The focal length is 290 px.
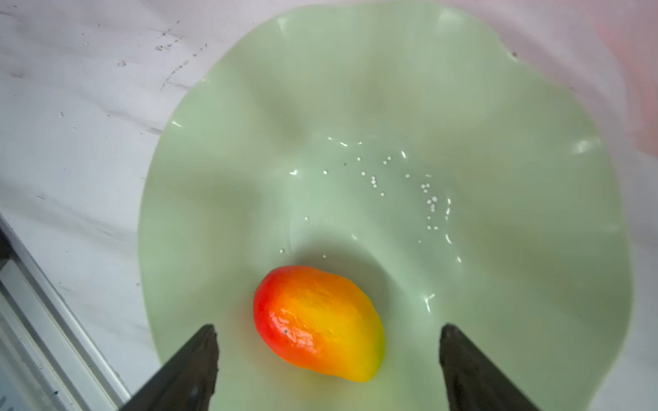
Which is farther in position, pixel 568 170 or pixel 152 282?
pixel 152 282

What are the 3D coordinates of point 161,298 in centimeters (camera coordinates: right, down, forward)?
(-9.1, 4.6, 15.8)

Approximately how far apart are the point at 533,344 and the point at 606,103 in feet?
0.445

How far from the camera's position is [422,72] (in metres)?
0.129

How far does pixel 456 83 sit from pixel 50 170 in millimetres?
312

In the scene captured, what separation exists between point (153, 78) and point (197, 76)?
0.037m

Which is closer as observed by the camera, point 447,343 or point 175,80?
point 447,343

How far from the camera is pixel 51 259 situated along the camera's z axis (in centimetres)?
24.2

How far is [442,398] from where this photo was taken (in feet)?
0.533

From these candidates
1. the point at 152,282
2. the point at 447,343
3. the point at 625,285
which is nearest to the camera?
the point at 447,343

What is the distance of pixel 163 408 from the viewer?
0.069 metres

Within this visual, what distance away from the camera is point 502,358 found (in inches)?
5.85

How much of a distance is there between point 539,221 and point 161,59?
0.861 ft

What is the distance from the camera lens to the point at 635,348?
0.176m

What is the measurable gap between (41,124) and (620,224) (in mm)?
380

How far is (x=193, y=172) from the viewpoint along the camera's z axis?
0.157m

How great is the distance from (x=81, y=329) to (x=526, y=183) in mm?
334

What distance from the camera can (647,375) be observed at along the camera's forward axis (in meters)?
0.177

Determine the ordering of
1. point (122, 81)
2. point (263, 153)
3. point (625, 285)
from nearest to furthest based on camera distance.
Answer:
point (625, 285) → point (263, 153) → point (122, 81)

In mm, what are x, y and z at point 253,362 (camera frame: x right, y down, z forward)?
(-45, 84, 174)

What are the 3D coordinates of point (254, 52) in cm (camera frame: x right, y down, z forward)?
(-3.8, -7.3, 13.8)

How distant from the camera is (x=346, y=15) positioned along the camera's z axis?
0.404ft

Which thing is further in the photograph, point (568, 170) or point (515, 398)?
point (568, 170)
